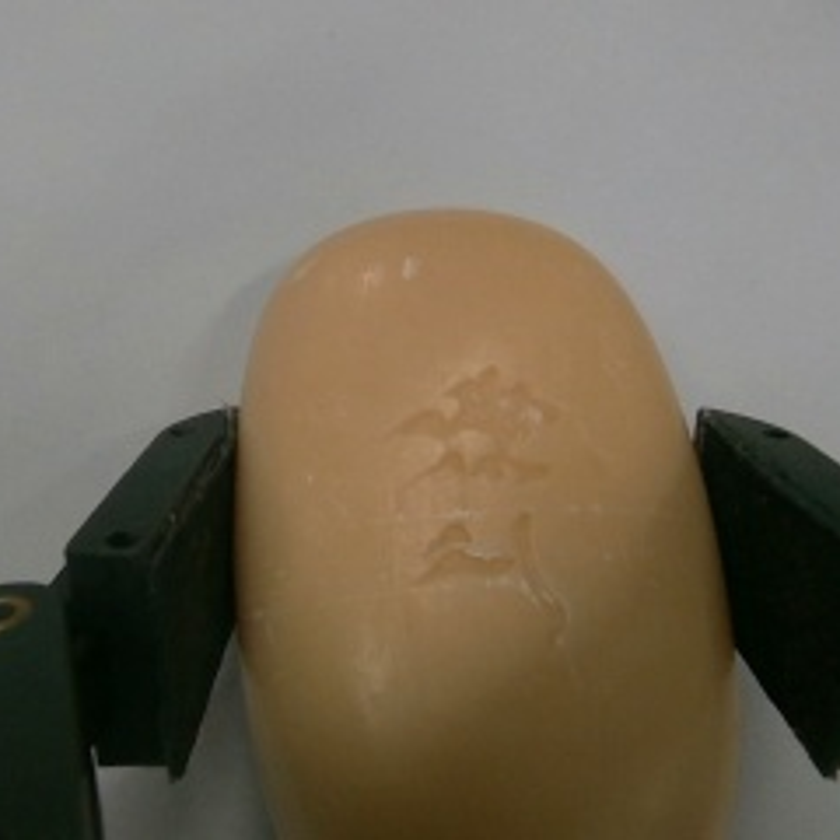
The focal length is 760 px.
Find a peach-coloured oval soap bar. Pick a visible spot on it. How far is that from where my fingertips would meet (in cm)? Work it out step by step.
Where the fingertips would meet: at (453, 471), depth ≈ 11.4 cm
Peach-coloured oval soap bar: at (484, 614), depth ≈ 6.9 cm
Ahead = object depth - fingertip depth = 6.9 - 11.4 = -4.5 cm
Right of the fingertips ≈ -0.1 cm
Down from the fingertips ≈ 1.0 cm
Total distance = sqrt(ahead^2 + right^2 + down^2) = sqrt((-4.5)^2 + (-0.1)^2 + 1.0^2) = 4.6 cm
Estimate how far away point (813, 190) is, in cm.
13.2
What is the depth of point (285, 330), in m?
0.088
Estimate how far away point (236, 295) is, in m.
0.120
